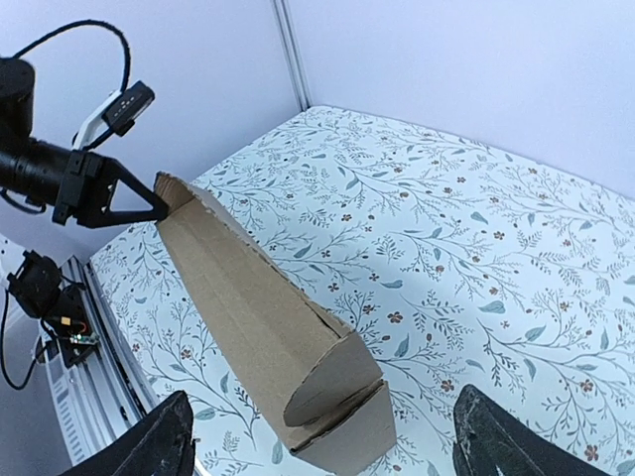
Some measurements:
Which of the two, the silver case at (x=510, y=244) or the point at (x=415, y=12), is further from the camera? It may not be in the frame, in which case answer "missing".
missing
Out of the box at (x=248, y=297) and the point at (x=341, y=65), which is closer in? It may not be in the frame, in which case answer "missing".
The box at (x=248, y=297)
